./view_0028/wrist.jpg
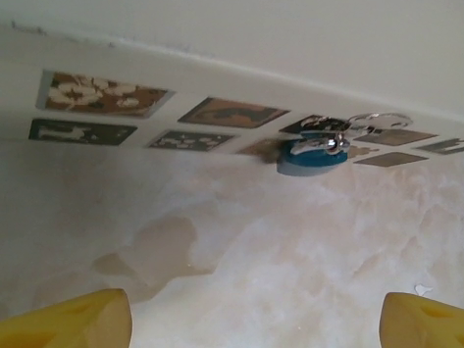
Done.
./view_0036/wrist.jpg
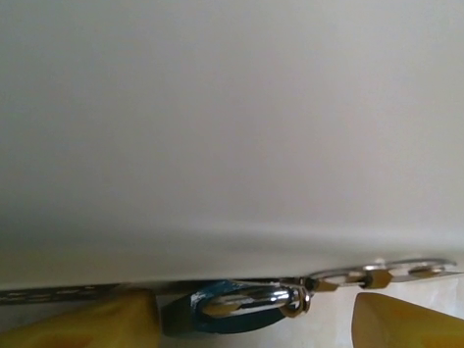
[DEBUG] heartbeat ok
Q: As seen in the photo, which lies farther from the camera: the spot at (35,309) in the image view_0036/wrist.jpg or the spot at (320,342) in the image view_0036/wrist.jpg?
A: spot at (320,342) in the image view_0036/wrist.jpg
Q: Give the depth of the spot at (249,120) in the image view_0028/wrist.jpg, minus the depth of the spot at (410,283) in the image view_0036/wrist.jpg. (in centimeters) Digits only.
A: -4.0
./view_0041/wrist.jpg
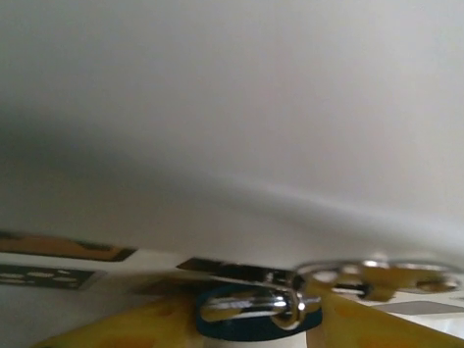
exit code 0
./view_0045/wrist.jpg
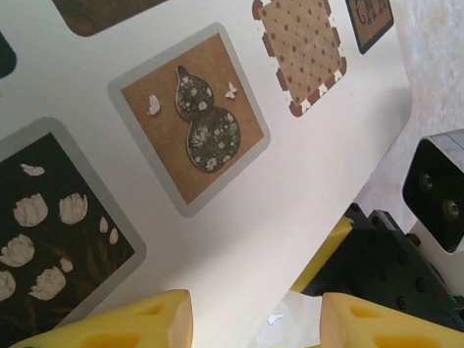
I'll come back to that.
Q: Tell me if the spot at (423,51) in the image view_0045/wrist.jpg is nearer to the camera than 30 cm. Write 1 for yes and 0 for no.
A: 0
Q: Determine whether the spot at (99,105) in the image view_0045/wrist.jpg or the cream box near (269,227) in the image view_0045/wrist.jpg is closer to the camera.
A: spot at (99,105) in the image view_0045/wrist.jpg
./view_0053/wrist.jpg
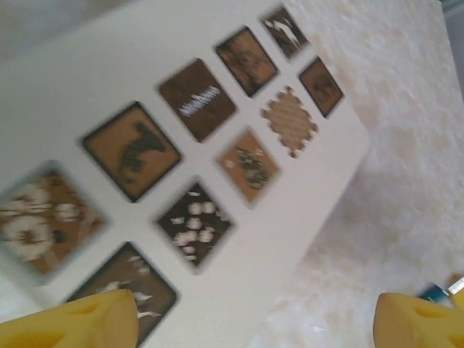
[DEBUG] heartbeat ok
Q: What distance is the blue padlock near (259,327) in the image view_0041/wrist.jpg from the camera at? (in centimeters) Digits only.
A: 8.2
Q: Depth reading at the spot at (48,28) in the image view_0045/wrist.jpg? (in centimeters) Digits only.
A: 7.5
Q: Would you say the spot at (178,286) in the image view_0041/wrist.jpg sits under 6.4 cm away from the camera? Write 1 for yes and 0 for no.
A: 0
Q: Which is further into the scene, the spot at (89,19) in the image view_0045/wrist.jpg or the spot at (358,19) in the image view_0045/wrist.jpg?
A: spot at (358,19) in the image view_0045/wrist.jpg
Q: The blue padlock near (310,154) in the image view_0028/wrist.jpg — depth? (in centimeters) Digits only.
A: 14.8
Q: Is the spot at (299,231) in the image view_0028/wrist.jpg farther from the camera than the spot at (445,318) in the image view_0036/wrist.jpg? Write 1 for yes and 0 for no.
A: 1
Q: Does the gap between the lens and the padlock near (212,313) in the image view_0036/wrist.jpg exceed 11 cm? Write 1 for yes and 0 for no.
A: 0
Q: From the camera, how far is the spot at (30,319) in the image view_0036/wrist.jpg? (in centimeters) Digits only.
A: 9.1
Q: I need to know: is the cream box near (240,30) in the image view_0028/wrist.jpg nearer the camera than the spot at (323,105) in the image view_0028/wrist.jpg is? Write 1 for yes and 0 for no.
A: 1
